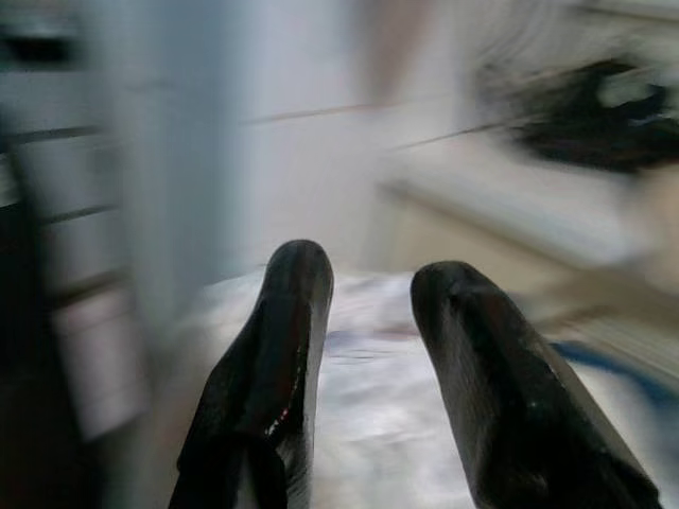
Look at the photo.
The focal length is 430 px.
- Find which of point (510, 327) and point (238, 255) lies farther from the camera.
- point (238, 255)
- Tell me the distance between point (238, 255) and point (543, 233).
- about 12.6 inches
- Is point (237, 120) or point (215, 372) the nearer one?
- point (215, 372)
- Find the depth of point (553, 69).
- about 33.9 inches
- What distance is point (231, 191) from the camera at?
- about 12.2 inches
- How far is point (215, 372) located from point (553, 69)?
- about 39.0 inches
- Is point (543, 233) at less than 8.7 inches from the camera?
- no
- Distance from point (237, 120) to point (231, 191)?
- about 2.0 inches
